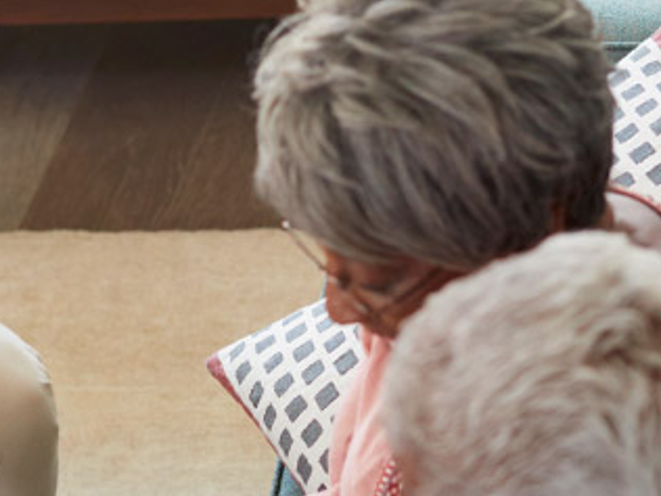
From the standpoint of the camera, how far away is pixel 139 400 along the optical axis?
92.5 inches

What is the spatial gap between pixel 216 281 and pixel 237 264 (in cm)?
4

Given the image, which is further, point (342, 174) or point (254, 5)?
point (254, 5)

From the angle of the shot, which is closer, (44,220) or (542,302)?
(542,302)

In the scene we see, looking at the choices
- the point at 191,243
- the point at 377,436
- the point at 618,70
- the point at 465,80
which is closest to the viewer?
the point at 465,80

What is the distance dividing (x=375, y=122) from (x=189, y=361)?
1406mm

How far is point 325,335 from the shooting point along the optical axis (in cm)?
155

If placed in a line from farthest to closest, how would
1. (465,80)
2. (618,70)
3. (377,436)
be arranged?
(618,70) > (377,436) > (465,80)

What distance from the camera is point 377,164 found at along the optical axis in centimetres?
103

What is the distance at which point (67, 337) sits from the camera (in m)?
2.48

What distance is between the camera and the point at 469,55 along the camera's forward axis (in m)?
1.03

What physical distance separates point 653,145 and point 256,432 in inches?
35.8

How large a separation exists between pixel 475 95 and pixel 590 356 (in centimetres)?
24

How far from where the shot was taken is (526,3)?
41.5 inches

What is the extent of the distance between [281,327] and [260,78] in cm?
53

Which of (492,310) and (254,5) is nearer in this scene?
(492,310)

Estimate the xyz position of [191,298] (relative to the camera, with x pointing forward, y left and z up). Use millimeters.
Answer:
(2501, 184, -67)

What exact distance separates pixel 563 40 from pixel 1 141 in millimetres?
1979

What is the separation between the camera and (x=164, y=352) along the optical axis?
2420 mm

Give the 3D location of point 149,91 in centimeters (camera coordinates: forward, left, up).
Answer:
(299, 29, 25)

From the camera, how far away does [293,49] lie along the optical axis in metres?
1.07

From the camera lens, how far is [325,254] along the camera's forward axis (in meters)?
1.11

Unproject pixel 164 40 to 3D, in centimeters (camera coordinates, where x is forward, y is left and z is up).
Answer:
(314, 28, 35)
